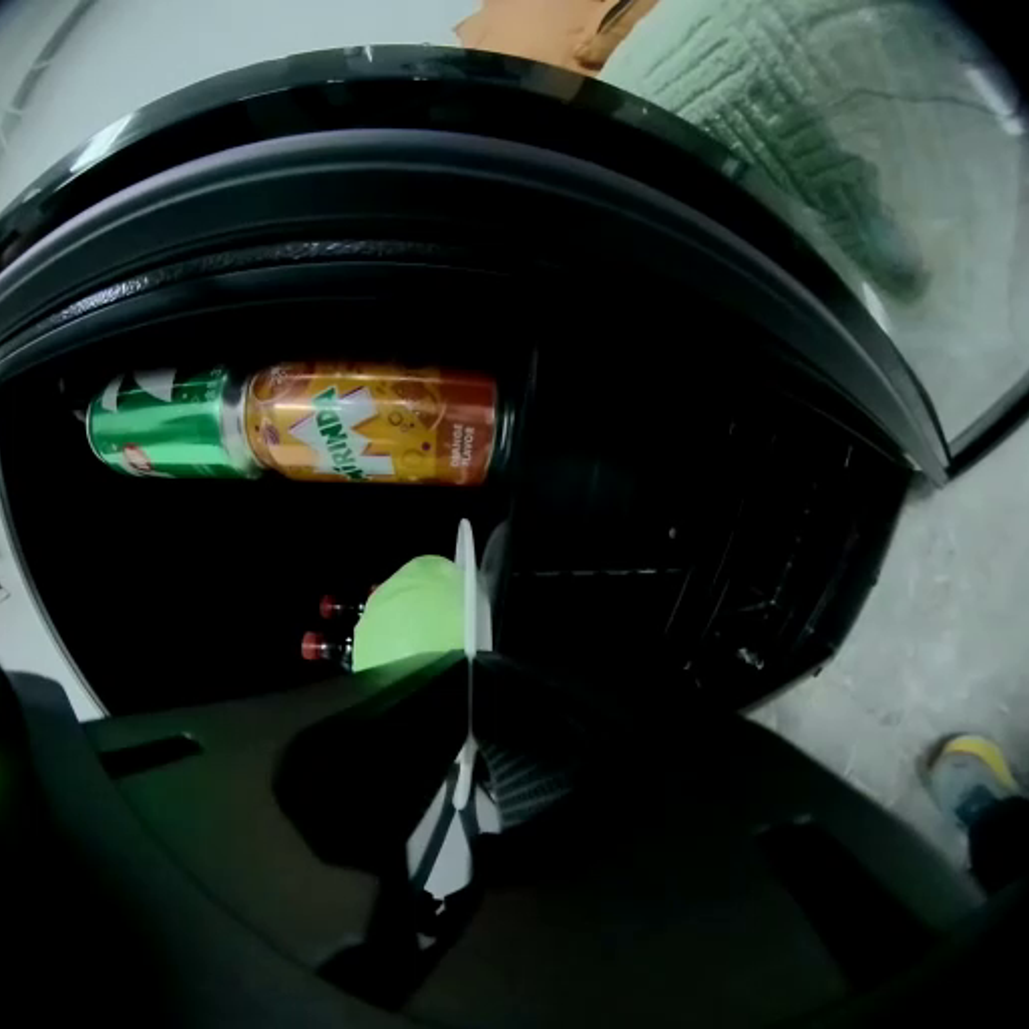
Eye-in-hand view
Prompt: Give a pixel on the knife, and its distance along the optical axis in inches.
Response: The camera can't see the knife from here.

Prompt: Do you know how wide the orange can at [372, 423] is?
Response: Looks like 1.8 in.

